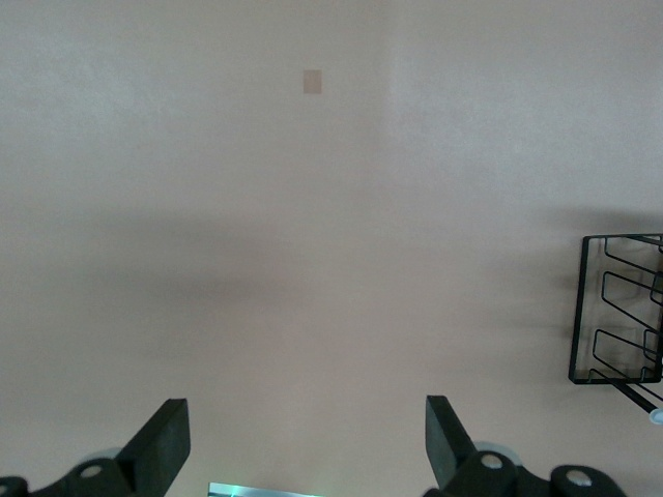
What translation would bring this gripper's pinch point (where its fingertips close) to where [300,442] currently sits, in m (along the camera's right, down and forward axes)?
(-0.044, 0.240, 0.472)

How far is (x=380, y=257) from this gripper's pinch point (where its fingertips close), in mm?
417

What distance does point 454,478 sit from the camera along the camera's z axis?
99 mm

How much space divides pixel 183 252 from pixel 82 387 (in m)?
0.28

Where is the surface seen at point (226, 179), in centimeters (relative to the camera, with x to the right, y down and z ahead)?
(-14.9, -10.1, 55.0)

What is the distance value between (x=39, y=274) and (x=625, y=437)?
0.93 m

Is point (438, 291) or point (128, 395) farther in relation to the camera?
point (128, 395)

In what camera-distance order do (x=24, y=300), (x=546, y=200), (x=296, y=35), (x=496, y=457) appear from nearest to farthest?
(x=496, y=457), (x=296, y=35), (x=546, y=200), (x=24, y=300)

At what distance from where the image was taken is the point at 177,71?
0.52 metres

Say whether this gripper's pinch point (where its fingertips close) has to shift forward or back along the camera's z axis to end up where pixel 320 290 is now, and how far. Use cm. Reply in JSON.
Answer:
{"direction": "forward", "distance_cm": 41.8}

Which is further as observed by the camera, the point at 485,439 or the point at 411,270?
the point at 485,439

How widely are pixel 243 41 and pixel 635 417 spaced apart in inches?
31.30

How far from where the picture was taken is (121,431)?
0.64m

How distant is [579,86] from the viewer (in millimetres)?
518

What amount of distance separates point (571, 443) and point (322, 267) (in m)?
0.49

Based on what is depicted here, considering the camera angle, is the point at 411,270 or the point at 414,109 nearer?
the point at 414,109

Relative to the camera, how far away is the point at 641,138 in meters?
0.53

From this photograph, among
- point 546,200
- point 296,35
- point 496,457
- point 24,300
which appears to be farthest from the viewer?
point 24,300

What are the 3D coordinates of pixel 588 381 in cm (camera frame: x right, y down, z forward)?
(38.1, 19.3, 59.7)

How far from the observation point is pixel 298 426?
630mm

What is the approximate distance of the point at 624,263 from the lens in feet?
1.86

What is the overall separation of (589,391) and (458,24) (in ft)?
1.86

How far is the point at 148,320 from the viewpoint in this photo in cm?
59.6

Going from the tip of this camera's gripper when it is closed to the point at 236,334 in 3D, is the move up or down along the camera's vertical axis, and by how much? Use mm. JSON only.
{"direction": "down", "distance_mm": 60}

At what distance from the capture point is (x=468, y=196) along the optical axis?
1.806 ft

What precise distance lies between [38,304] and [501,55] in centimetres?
73.9

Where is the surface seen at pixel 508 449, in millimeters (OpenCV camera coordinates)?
(273, 311, 628)
